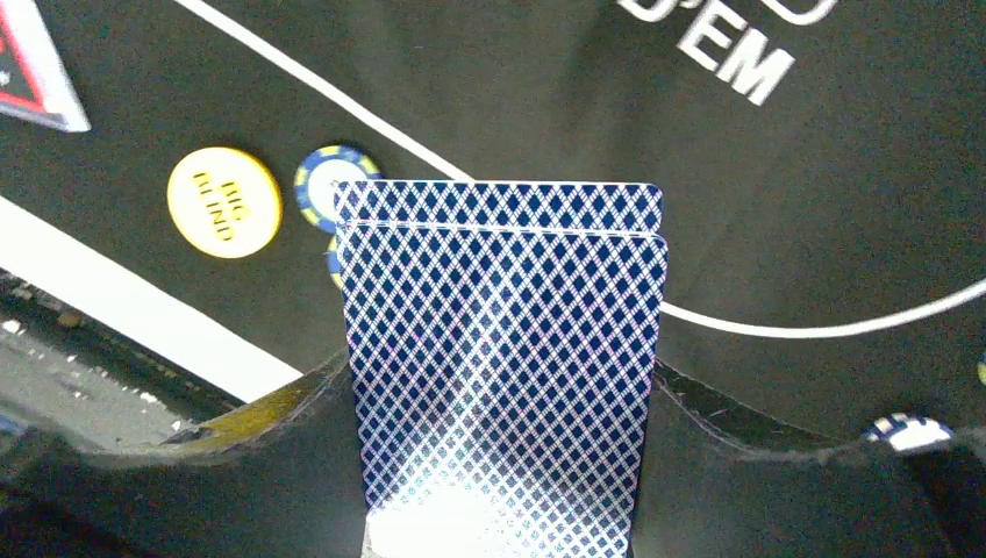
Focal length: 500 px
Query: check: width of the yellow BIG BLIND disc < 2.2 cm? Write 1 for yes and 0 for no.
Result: 0
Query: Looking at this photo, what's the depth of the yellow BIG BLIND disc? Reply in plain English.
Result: It's about 22.7 cm away.
